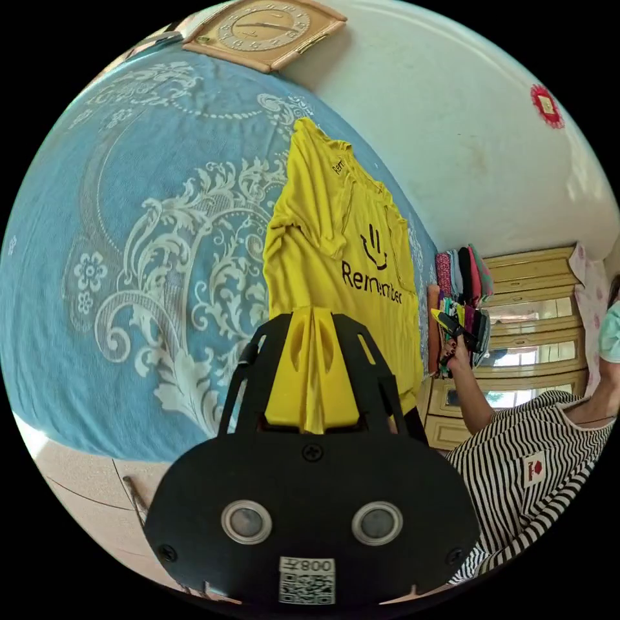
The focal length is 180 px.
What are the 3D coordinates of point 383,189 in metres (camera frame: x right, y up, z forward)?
(0.356, 0.614, 0.722)

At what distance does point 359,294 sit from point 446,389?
7.408 ft

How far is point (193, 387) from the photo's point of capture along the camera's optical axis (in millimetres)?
211

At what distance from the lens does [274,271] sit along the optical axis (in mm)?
309

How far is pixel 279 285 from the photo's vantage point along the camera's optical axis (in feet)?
1.032

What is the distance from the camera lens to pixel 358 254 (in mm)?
512

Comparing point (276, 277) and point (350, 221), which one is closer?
point (276, 277)

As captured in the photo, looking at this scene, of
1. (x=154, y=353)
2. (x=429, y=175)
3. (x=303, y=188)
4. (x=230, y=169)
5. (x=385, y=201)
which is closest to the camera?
(x=154, y=353)

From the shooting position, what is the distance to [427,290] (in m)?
1.093

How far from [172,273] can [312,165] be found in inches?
17.94

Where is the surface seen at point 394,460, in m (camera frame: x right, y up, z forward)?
(0.027, -0.046, 0.043)

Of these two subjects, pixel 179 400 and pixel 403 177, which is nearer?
pixel 179 400

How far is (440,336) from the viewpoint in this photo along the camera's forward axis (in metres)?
0.974

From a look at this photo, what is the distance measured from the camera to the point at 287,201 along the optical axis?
328 millimetres

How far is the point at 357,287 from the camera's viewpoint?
498 mm

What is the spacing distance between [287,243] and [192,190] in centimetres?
19.8

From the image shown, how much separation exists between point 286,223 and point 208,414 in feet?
1.153

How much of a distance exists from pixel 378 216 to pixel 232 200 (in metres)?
0.598

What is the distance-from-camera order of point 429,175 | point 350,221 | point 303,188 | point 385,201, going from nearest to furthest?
point 303,188 < point 350,221 < point 385,201 < point 429,175

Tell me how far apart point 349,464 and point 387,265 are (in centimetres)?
71.3

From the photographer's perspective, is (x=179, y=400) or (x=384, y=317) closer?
(x=179, y=400)

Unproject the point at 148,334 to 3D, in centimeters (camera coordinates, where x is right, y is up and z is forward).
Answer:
(-21.1, -2.5, 17.7)

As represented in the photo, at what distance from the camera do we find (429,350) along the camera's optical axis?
1014mm
